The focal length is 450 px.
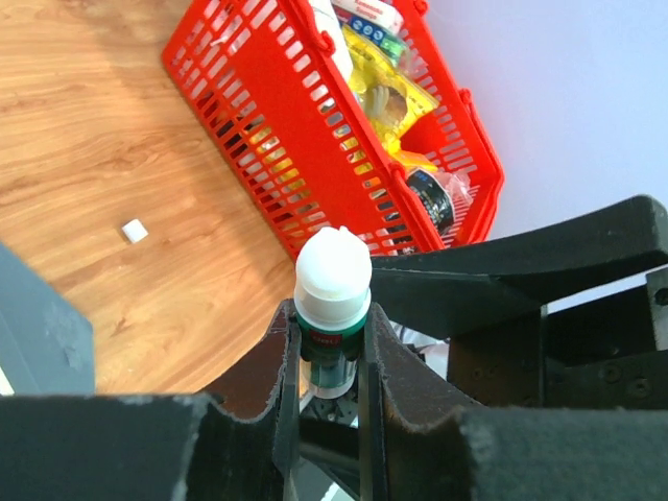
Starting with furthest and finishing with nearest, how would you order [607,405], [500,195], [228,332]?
[500,195], [228,332], [607,405]

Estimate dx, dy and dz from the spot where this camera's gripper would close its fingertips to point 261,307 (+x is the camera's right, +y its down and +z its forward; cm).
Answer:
(-9.6, 5.7, 45.2)

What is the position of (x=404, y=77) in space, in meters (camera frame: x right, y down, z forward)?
(0.096, -0.237, 0.618)

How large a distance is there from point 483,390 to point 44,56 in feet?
1.768

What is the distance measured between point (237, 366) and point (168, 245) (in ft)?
1.530

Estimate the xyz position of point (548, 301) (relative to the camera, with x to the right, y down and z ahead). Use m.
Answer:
(0.075, 0.018, 0.156)

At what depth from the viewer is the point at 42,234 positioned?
0.427 metres

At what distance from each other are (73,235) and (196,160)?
0.191 m

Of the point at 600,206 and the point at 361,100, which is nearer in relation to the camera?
the point at 361,100

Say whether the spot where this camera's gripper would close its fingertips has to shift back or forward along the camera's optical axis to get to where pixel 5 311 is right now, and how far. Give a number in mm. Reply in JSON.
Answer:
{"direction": "forward", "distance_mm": 238}

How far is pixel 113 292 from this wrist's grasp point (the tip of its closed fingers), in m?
0.386

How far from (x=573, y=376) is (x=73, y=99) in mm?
535

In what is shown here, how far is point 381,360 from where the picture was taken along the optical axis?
95 millimetres

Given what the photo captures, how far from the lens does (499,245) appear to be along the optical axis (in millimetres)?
157

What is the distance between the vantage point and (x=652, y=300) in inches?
5.58

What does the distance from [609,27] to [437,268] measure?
63.7cm

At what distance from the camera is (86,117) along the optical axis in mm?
491

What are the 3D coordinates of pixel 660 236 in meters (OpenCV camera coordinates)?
(0.095, -0.004, 0.130)

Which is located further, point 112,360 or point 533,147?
point 533,147

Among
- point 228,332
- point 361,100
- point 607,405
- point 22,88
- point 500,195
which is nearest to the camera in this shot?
point 607,405

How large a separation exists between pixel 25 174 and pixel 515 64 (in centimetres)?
65.4

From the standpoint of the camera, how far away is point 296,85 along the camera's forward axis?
1.604 feet

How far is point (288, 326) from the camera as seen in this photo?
0.116m

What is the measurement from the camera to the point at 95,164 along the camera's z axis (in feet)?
1.587

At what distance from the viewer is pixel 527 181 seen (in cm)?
73.8

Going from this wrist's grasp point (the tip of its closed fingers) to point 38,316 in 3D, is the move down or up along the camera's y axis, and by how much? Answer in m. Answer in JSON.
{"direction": "down", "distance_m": 0.040}

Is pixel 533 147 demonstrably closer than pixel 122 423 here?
No
